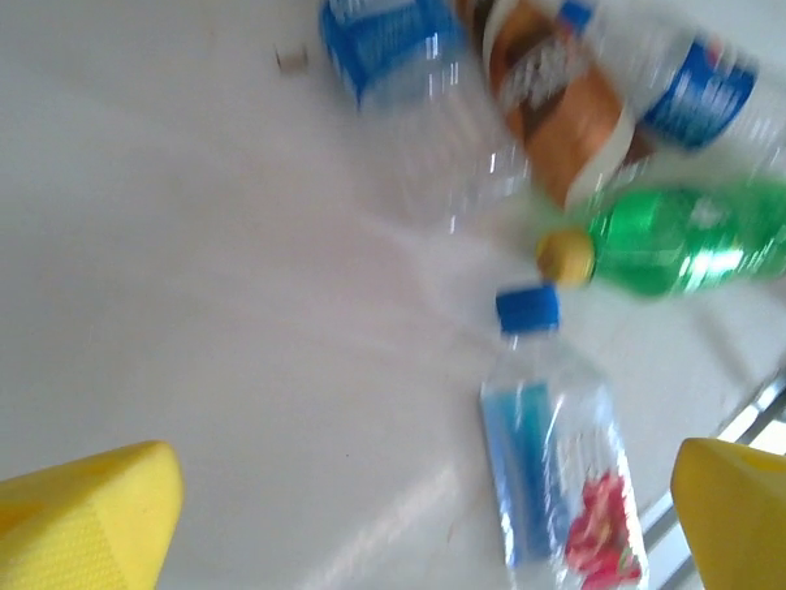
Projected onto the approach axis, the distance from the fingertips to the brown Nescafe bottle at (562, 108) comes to 192 mm.
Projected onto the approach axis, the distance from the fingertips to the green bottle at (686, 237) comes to 166 mm.
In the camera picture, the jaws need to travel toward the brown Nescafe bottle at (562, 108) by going up.
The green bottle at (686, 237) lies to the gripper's right.
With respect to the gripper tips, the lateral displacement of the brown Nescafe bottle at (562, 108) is 68 mm to the right.
